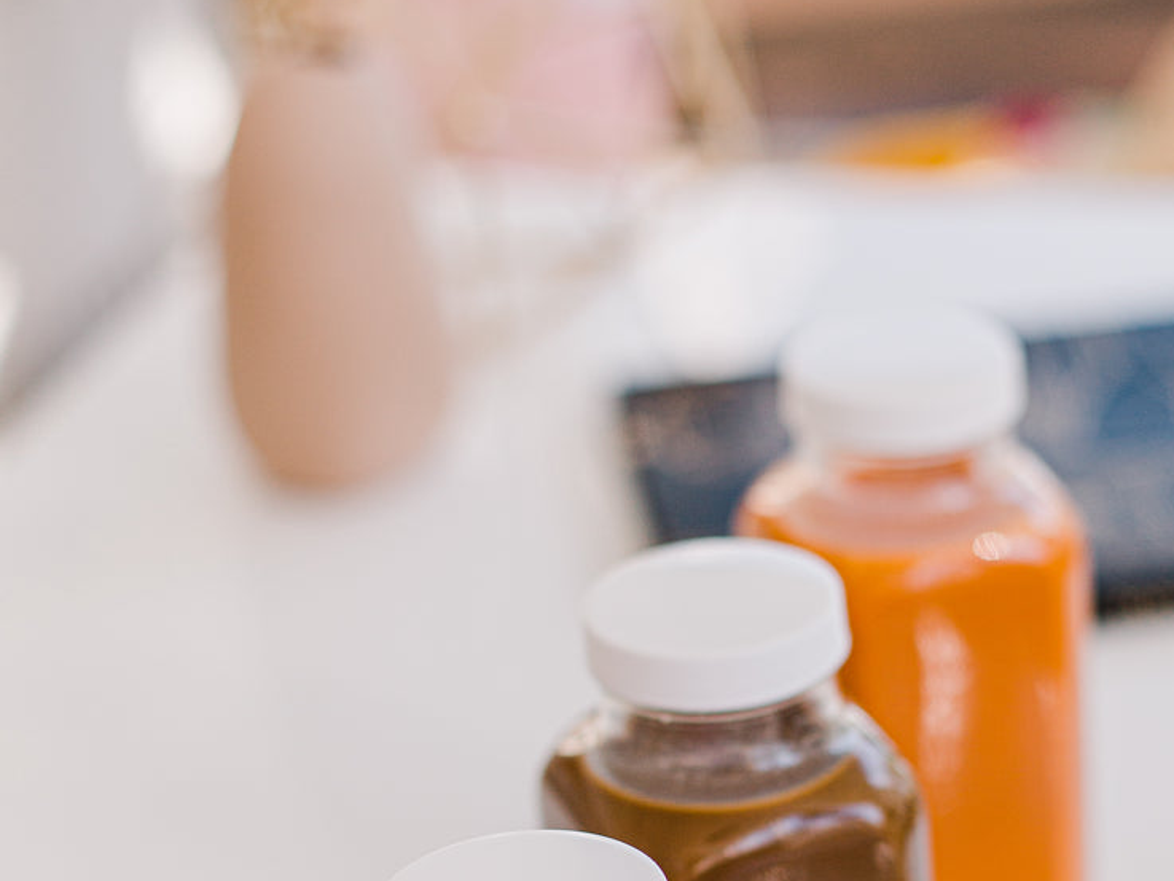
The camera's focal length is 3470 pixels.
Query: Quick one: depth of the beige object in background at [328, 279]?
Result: Approx. 0.995 meters.
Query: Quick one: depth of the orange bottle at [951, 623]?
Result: Approx. 0.712 meters.
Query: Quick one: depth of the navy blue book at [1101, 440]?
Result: Approx. 1.013 meters.
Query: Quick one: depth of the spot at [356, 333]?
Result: Approx. 1.009 meters.
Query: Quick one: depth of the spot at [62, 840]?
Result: Approx. 0.867 meters.
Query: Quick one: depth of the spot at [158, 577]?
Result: Approx. 1.009 meters.
